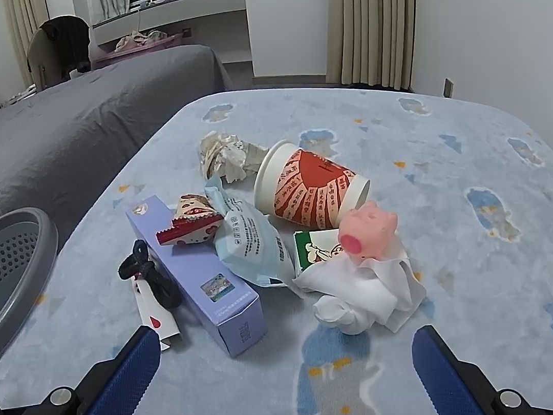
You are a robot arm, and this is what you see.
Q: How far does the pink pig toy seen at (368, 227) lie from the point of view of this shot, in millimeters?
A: Close to 197 millimeters.
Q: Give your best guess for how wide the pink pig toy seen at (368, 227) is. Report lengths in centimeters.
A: I'd estimate 3.5 centimeters.
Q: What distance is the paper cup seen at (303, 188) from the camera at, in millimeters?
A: It's about 241 millimeters away.
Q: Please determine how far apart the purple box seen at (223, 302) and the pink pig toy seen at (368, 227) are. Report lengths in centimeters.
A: It comes to 10.1 centimeters.
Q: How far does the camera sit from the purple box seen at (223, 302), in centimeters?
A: The depth is 17.8 centimeters.
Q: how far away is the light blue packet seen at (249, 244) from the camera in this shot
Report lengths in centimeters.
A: It's 20.3 centimeters away.
